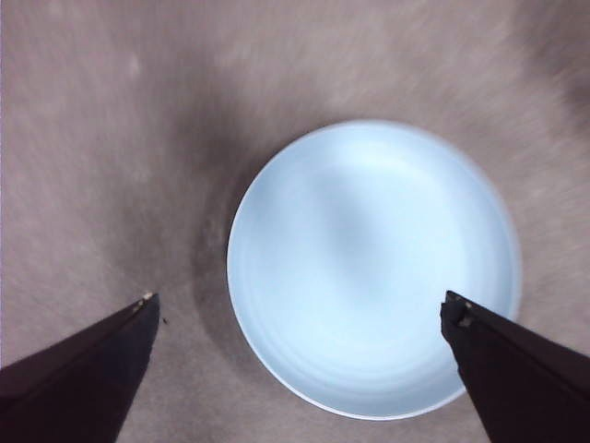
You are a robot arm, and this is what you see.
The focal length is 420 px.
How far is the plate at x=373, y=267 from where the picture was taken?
31.2 centimeters, roughly.
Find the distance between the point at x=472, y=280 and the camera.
I'd say 31.0 centimeters.
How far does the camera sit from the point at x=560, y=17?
The depth is 38.3 centimeters.
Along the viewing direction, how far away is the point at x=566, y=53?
Somewhere near 37.4 centimeters.
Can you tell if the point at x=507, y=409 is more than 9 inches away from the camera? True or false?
False
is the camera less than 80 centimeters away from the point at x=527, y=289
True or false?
True
